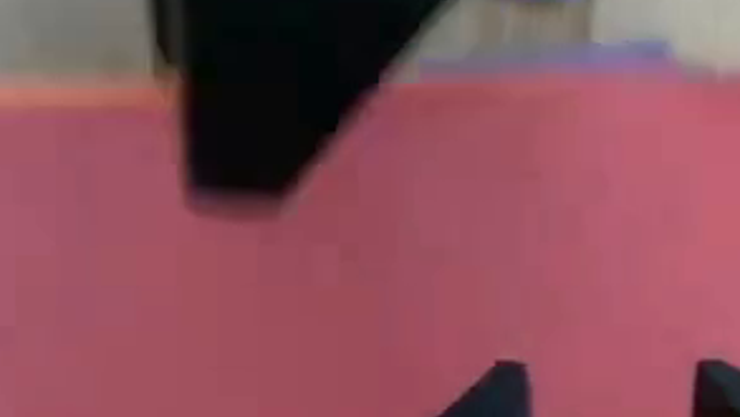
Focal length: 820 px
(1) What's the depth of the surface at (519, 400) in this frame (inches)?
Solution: about 3.5 inches
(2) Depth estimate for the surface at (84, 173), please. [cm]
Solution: about 14.2 centimetres
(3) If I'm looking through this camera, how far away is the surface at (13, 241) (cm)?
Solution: about 13.9 centimetres
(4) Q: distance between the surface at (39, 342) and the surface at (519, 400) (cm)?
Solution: about 8.0 centimetres
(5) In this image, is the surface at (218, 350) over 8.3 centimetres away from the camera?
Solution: yes
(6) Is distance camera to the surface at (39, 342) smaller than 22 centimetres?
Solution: yes
